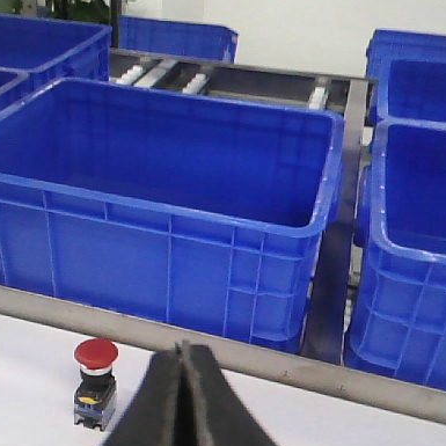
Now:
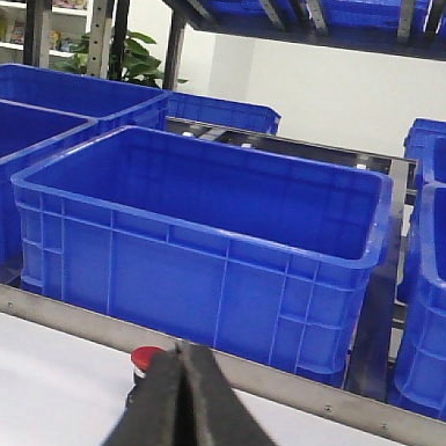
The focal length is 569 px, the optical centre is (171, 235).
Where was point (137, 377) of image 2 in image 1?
[83, 373]
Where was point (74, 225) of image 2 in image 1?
[6, 207]
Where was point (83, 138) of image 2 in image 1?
[14, 98]
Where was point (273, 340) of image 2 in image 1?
[226, 311]
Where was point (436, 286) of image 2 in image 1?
[384, 250]
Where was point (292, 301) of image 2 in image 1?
[241, 272]
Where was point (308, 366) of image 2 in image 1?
[263, 334]
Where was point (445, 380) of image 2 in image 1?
[400, 339]
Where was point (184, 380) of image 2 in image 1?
on the gripper
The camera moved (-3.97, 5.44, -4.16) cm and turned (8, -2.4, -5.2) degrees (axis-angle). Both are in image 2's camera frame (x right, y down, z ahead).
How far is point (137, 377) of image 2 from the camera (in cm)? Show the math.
In image 1: (83, 373)
Lens distortion: small
With the camera's turn undone = (83, 373) rotated by (-8, 2.4, 5.2) degrees = (88, 451)
Disparity in y = 451 − 377 = 74 px
Pixels from centre = 451 − 235 = 216 px
Depth = (focal length × move down − pixels from centre × move ahead) / disparity = (569 × 5.44 − 216 × (-4.16)) / 74 = (3095.36 − (-898.56)) / 74 = 3993.92 / 74 = 54.0 cm
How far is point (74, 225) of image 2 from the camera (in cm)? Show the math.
In image 1: (6, 207)
Lens distortion: small
With the camera's turn undone = (6, 207) rotated by (-8, 2.4, 5.2) degrees = (31, 273)
Disparity in y = 273 − 225 = 48 px
Pixels from centre = 273 − 235 = 38 px
Depth = (focal length × move down − pixels from centre × move ahead) / disparity = (569 × 5.44 − 38 × (-4.16)) / 48 = (3095.36 − (-158.08)) / 48 = 3253.44 / 48 = 67.8 cm
